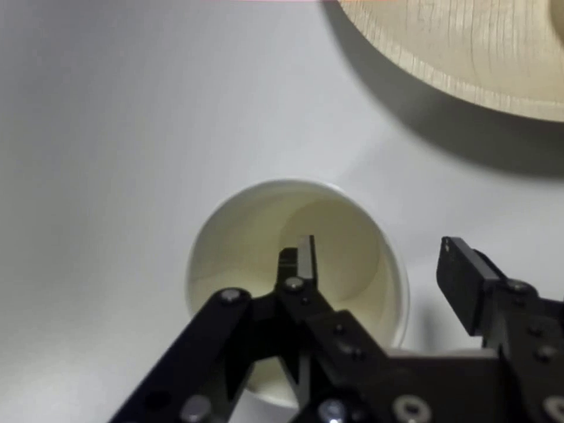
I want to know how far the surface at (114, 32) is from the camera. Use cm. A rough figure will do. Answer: I'd estimate 25 cm.
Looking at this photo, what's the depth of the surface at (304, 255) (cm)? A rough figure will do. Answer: 15 cm from the camera.
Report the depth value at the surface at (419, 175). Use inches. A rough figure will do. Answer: The surface at (419, 175) sits about 8 in away.
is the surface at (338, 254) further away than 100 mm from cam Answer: Yes.
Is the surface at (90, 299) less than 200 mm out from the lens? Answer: No.
